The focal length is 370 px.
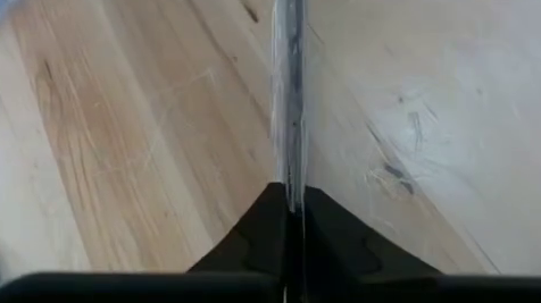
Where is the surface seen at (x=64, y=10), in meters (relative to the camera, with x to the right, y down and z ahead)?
(-0.090, -0.062, 0.155)

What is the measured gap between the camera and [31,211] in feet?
0.452

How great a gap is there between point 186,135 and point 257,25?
1.81 inches

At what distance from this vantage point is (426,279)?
0.040 meters

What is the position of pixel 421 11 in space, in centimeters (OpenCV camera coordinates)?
(4.7, -4.4, 11.4)

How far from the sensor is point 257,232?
7.3cm

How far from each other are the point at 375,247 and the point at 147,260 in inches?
3.25

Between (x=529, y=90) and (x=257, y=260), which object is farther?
(x=529, y=90)

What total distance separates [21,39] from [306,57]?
131mm

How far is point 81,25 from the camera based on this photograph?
15.0 cm

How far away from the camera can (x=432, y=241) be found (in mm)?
101

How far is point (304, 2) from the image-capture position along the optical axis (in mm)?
125

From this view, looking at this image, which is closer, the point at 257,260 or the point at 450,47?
the point at 257,260

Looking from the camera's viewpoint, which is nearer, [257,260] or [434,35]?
[257,260]

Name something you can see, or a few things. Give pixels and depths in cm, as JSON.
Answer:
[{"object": "slim black stick", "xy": [290, 66], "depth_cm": 12.2}]

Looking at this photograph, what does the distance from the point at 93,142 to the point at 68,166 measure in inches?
0.53

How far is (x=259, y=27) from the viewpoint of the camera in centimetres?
12.8

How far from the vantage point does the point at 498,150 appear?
0.101 m
